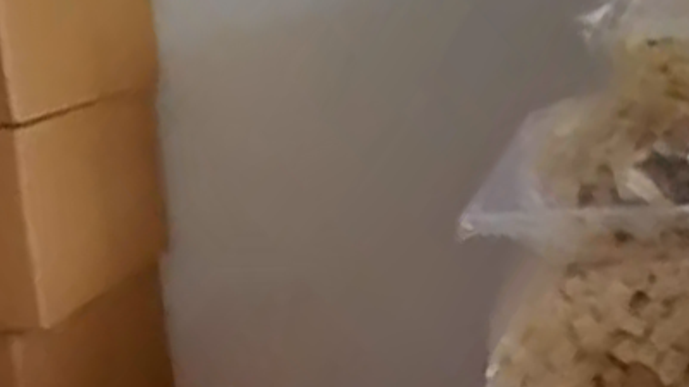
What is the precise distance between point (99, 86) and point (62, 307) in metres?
0.27

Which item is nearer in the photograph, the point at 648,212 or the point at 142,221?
the point at 648,212

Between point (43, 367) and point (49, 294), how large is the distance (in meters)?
0.09

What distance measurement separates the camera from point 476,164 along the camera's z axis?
4.727 ft

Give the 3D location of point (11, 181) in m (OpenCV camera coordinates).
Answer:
(-0.377, -0.014, 1.364)

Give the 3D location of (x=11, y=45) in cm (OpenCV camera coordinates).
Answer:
(-36.7, -16.3, 133.2)

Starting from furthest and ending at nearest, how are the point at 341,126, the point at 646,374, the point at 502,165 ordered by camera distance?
the point at 341,126 → the point at 502,165 → the point at 646,374

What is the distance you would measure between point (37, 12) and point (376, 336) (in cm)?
70.0

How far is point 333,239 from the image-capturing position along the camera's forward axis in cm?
171.3

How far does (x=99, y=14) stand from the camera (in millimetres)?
1429

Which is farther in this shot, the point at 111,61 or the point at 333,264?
the point at 333,264

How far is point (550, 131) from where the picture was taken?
116.7cm

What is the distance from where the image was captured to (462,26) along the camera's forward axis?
1325 millimetres

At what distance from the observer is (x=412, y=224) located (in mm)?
1586

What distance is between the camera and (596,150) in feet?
3.79

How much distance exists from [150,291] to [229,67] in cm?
33.0

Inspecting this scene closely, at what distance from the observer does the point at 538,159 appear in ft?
3.92

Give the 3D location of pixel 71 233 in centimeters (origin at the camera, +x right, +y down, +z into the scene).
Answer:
(-32.8, 4.8, 144.6)

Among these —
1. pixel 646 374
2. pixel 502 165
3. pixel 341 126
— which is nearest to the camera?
pixel 646 374

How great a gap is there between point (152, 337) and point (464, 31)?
0.62 meters

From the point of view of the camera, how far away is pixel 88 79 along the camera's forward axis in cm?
142.7

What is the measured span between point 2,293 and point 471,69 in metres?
0.60

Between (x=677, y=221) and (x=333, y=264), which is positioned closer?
(x=677, y=221)
